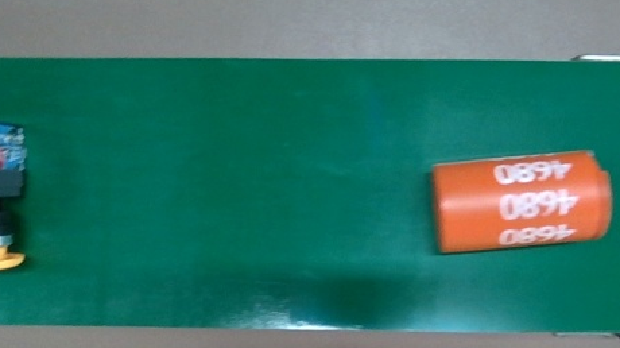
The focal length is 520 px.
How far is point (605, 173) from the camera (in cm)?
28.4
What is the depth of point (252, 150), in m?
0.282
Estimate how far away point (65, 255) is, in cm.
28.7
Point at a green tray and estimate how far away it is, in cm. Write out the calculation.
Position in the image: (216, 193)
Opposite edges: (356, 329), (359, 62)
Size in pixels = sqrt((359 - 356)^2 + (329 - 62)^2) = 267 px
Physical size: about 14.5 cm
Depth = focal length * physical size / size in pixels = 520 * 14.5 / 267 = 28.2 cm
